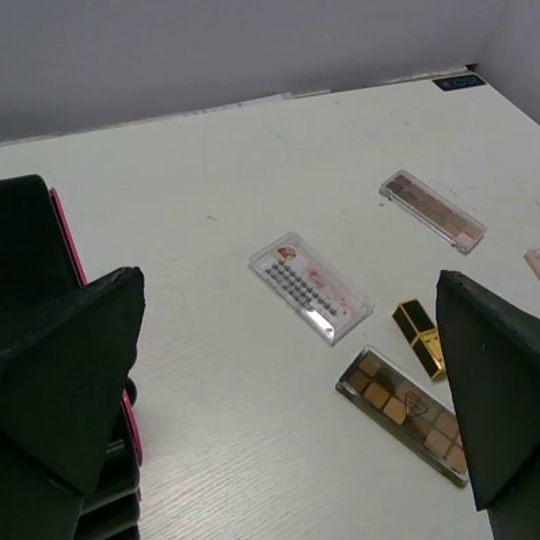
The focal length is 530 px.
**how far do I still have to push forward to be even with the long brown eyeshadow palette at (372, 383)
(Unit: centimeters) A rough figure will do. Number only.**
11

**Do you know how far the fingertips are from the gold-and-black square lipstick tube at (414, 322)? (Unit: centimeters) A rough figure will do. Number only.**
38

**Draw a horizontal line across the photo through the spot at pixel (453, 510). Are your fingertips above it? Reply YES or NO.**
YES.

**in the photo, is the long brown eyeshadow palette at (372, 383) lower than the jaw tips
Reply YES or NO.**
YES.

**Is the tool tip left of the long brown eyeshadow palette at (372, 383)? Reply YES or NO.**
YES.

